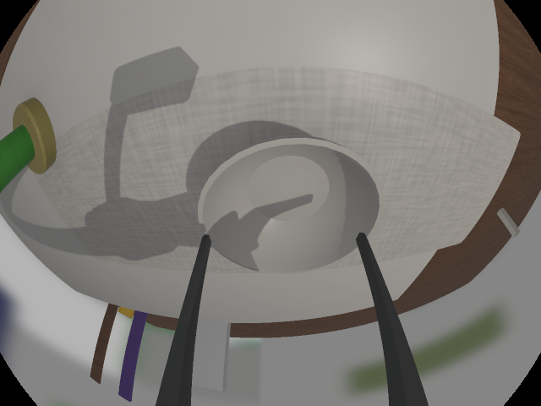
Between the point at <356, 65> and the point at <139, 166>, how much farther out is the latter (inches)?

1.7

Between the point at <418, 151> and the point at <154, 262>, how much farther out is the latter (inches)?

4.3

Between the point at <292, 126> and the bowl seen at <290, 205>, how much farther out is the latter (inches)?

1.5

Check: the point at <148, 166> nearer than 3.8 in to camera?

No.

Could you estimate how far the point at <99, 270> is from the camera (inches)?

11.2

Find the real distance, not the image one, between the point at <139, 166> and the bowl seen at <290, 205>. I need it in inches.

5.1

